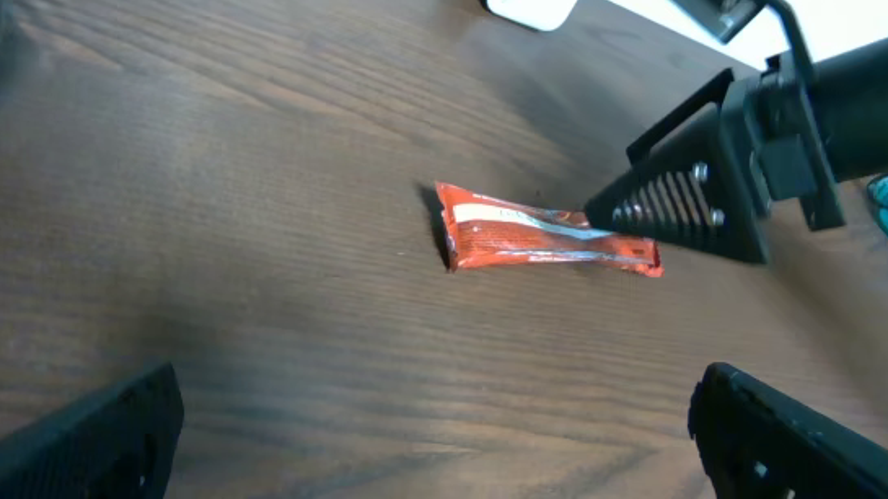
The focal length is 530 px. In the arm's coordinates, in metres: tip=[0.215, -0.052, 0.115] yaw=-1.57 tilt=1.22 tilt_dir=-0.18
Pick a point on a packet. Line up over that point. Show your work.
Packet: at (504, 232)
Where the gripper would land: below the picture
Offset right in the picture ≈ 0.096 m
Offset up in the picture ≈ 0.145 m
Picture right, in the arm's axes = (cos(yaw), sin(yaw)) = (cos(-1.57), sin(-1.57)) = (0.001, -1.000)
Picture up, in the arm's axes = (-sin(yaw), cos(yaw)) = (1.000, 0.001)
Move = offset right × picture right + offset up × picture up = 0.096 × (0.001, -1.000) + 0.145 × (1.000, 0.001) = (0.145, -0.096) m
Goal = tip + move = (0.215, -0.052) + (0.145, -0.096) = (0.360, -0.148) m
Distance to move = √(0.145² + (-0.096)²) = 0.174 m
Already lined up (within 0.02 m)? 0.174 ≥ 0.02, so no
